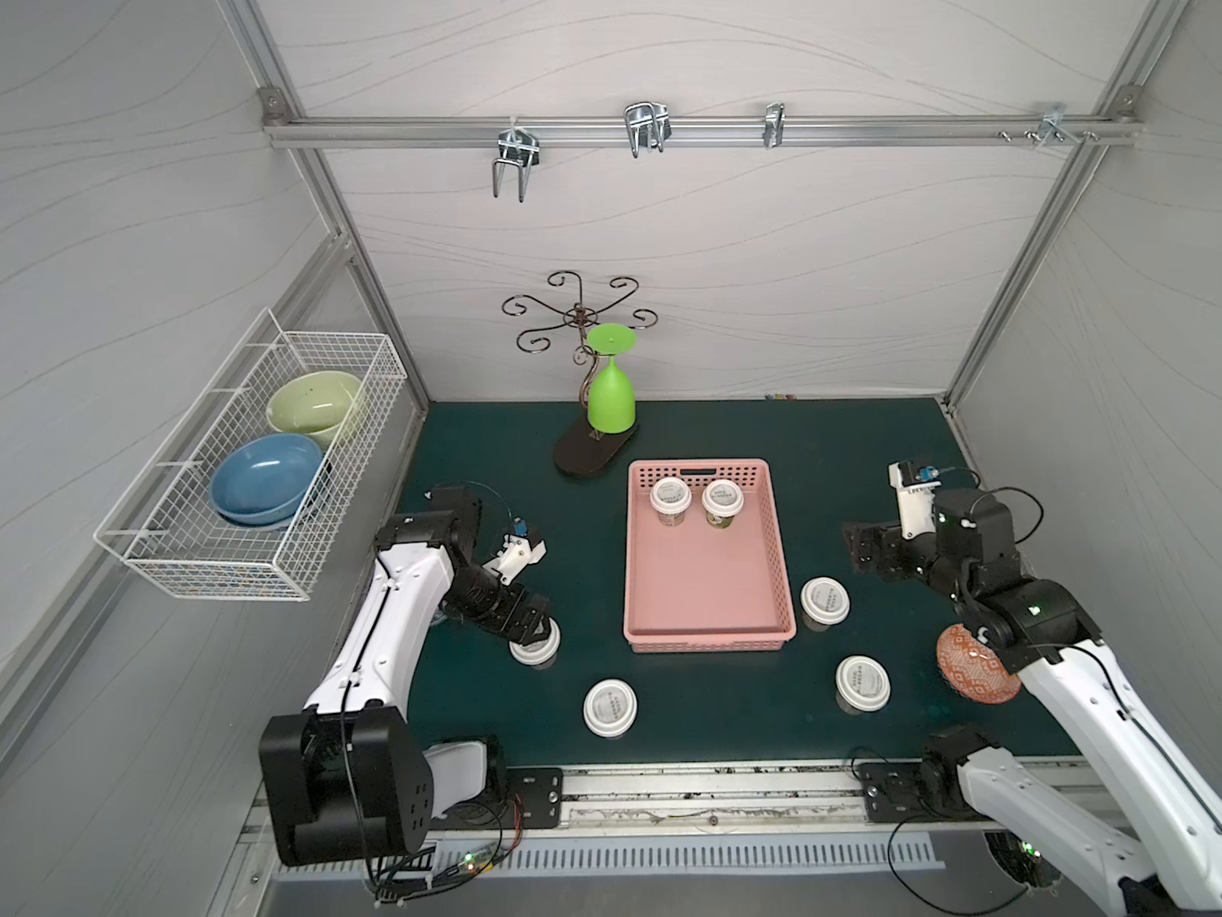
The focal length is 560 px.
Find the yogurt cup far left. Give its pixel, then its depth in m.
(671, 496), 0.992 m
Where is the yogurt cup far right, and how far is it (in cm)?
(722, 498), 99.7 cm
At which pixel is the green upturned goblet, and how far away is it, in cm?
(612, 415), 93.1 cm
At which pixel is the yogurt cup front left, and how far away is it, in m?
(609, 708), 0.765 m
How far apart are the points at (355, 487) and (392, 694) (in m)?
0.35
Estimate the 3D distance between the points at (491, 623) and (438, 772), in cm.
18.6
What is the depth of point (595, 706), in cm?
76.2
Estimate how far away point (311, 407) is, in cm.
74.9
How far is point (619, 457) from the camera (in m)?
1.13
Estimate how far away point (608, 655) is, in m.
0.88
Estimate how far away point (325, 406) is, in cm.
75.6
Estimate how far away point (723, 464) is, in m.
1.02
